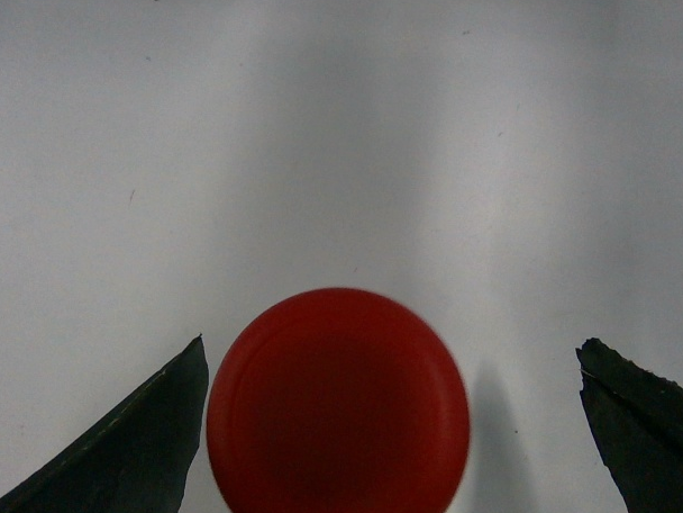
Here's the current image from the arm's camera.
The red button at <336, 407> is how far from the camera?
6.7 cm.
the depth at the spot at <127, 232>?
15.4 cm.
Find the depth of the spot at <613, 42>.
17.0 cm.
Please tell me the depth of the spot at <530, 413> as seen from the camera.
12.5 cm.
